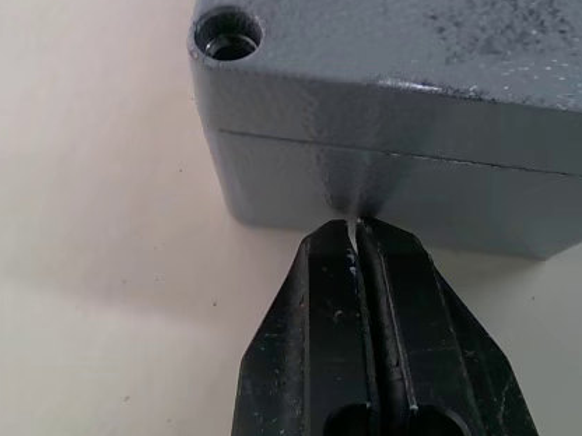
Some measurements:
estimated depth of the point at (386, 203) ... 0.087 metres
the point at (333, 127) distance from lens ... 0.070 metres
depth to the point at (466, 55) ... 0.062 metres
